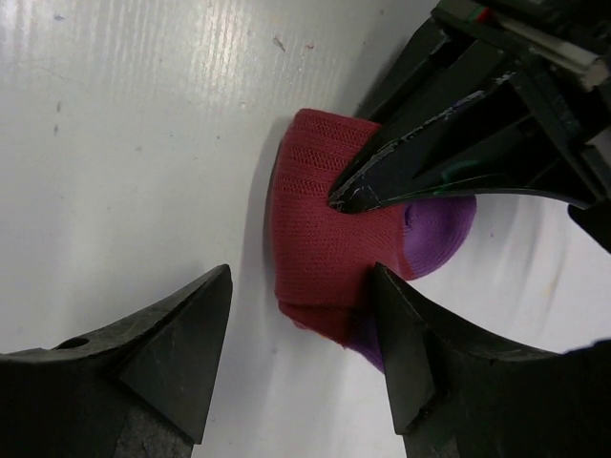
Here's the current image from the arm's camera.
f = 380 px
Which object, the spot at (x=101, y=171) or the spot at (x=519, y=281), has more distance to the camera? the spot at (x=519, y=281)
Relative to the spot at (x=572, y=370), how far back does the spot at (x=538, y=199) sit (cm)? 22.9 cm
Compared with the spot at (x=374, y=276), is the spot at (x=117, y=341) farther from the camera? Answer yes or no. no
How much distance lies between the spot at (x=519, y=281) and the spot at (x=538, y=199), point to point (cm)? 6.2 cm
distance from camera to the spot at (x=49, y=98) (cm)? 13.0 cm
